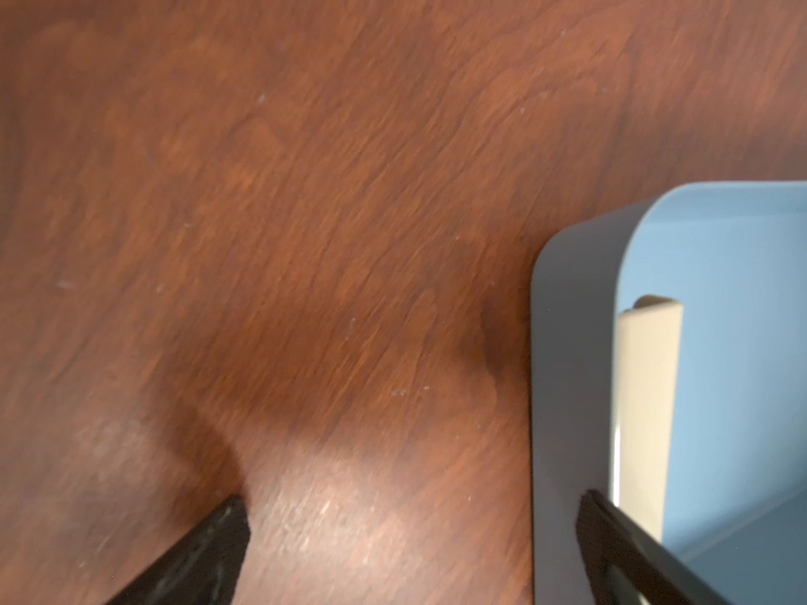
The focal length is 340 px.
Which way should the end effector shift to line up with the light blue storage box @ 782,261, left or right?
Right, that's it.
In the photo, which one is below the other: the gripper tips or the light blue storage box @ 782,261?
The gripper tips appear below the light blue storage box @ 782,261 in the photo.
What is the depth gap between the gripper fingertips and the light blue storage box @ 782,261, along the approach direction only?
4.2 in from the fingertips.
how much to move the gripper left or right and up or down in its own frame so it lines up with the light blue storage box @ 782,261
It's 7.6 in to the right and 1.1 in up.
